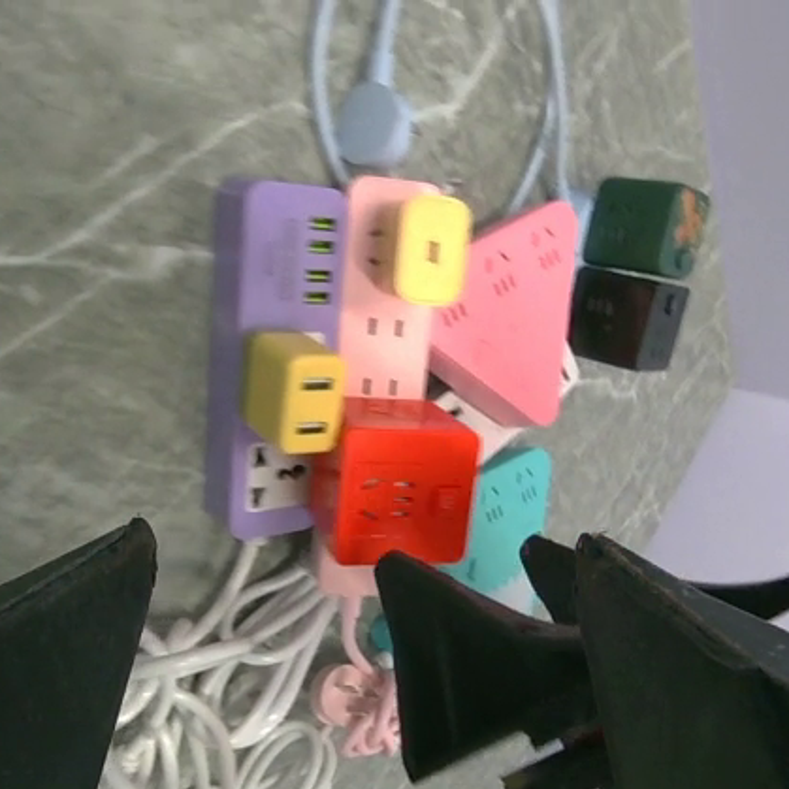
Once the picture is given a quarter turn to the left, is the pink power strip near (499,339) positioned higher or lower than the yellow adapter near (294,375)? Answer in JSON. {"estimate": "higher"}
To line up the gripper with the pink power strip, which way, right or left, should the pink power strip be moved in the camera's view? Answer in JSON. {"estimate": "left"}
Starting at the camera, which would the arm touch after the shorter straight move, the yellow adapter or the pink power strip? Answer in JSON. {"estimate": "the yellow adapter"}
